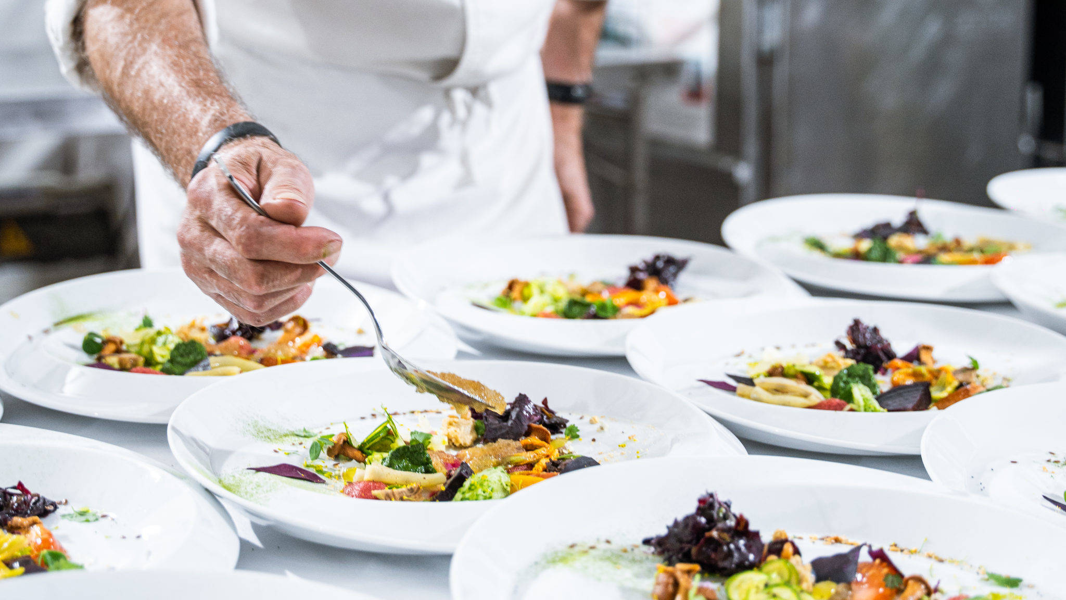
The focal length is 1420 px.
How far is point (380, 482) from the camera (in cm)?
66.8
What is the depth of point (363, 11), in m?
1.068
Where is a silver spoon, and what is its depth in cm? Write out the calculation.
Position in the image: (387, 351)
Edges: (214, 159), (500, 411)
Apparent span = sqrt((500 - 214)^2 + (411 - 159)^2) = 381 px
True span: about 20.4 cm
Depth = focal length * true span / apparent span = 1420 * 20.4 / 381 = 76.0 cm
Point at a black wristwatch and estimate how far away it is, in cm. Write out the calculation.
Position in the image: (228, 138)
Edges: (193, 164), (261, 125)
Apparent span = sqrt((261 - 193)^2 + (164 - 125)^2) = 78 px
True span: about 4.4 cm
Depth = focal length * true span / apparent span = 1420 * 4.4 / 78 = 80.1 cm
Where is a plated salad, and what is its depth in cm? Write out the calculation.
Position in the image: (443, 455)
Edges: (249, 467), (591, 458)
Apparent span = sqrt((591 - 249)^2 + (467 - 458)^2) = 342 px
True span: about 17.0 cm
Depth = focal length * true span / apparent span = 1420 * 17.0 / 342 = 70.6 cm
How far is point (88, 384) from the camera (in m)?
0.767
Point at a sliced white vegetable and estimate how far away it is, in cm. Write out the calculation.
Position in the image: (402, 476)
Edges: (364, 473), (446, 480)
Apparent span = sqrt((446 - 364)^2 + (480 - 473)^2) = 82 px
True span: about 3.9 cm
Depth = focal length * true span / apparent span = 1420 * 3.9 / 82 = 67.5 cm
